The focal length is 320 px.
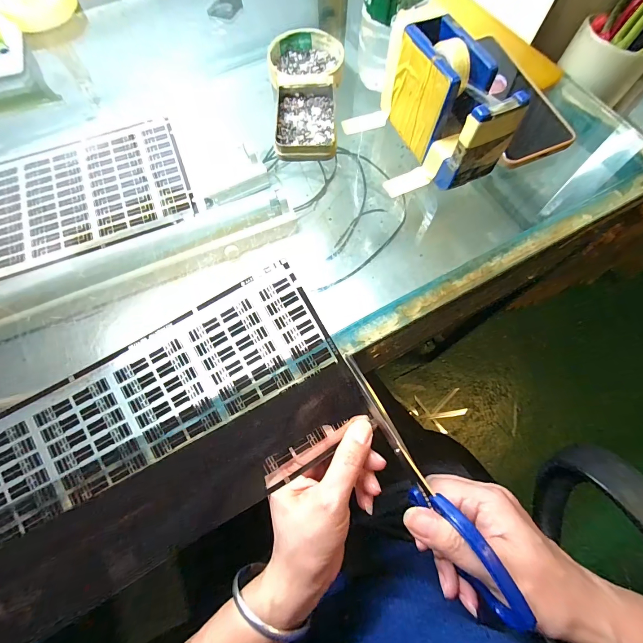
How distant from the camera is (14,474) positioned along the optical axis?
217 mm

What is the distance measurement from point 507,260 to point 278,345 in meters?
0.215

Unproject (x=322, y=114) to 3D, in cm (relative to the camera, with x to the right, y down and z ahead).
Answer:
(0.1, -21.7, 33.8)

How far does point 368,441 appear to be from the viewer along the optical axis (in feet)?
0.758

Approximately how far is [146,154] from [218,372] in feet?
0.817

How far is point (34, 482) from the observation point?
0.218 m

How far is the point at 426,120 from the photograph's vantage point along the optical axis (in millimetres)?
284

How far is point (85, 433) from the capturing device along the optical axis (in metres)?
0.225

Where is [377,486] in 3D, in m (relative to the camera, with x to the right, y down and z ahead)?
(0.039, 0.117, 0.228)

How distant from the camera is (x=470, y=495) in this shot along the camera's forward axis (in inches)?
8.65

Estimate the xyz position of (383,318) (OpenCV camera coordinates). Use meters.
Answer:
(0.051, -0.002, 0.267)

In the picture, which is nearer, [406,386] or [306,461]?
[306,461]

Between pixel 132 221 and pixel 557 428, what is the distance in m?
1.209

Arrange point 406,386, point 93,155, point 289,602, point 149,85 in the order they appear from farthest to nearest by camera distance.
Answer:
point 406,386 → point 149,85 → point 93,155 → point 289,602

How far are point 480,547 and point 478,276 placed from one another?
19.8cm

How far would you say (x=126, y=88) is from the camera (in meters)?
0.579

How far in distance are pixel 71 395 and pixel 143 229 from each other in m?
0.155

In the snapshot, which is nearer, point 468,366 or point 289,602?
point 289,602

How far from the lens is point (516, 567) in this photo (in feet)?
0.617

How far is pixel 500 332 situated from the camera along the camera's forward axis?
107.7cm

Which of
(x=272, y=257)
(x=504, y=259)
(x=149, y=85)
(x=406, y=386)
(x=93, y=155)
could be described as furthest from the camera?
(x=406, y=386)

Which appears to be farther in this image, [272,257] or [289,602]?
[272,257]

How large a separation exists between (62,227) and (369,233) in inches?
14.62
